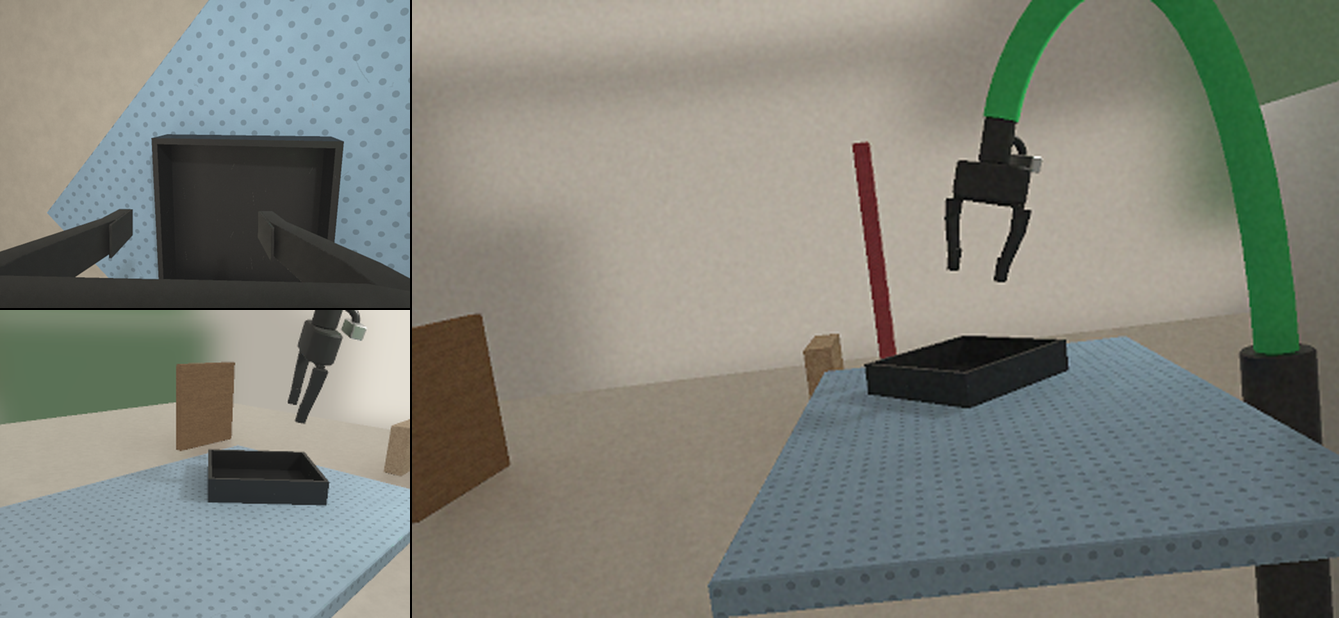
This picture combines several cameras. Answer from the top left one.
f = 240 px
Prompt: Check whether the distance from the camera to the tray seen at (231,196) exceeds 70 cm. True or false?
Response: false

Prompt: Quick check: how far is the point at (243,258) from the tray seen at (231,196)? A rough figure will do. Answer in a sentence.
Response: Measured in 3D, the distance from the point at (243,258) to the tray seen at (231,196) is 9 cm.

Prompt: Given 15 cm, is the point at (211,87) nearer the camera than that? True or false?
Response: false

